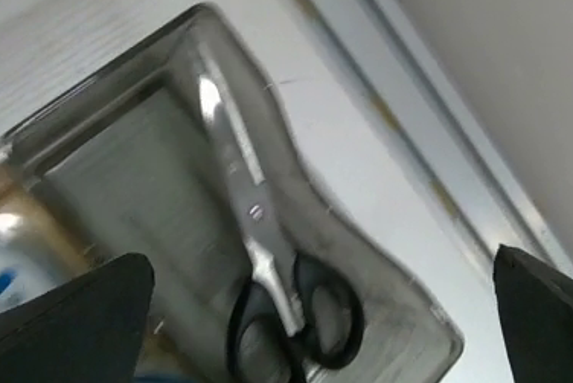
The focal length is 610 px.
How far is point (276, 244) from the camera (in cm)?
27.1
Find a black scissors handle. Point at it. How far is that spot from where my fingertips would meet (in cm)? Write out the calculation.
Where the fingertips would meet: at (321, 264), depth ~ 14.9 cm
Black scissors handle: at (331, 342), depth ~ 27.3 cm
Ahead = object depth - fingertip depth = 27.3 - 14.9 = 12.4 cm
Right of the fingertips ~ 0.0 cm
Down from the fingertips ~ 5.2 cm
Total distance = sqrt(ahead**2 + right**2 + down**2) = sqrt(12.4**2 + 0.0**2 + 5.2**2) = 13.4 cm
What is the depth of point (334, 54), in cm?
31.4
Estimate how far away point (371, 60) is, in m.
0.320
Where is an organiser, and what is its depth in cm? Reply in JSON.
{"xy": [118, 157], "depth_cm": 24.8}
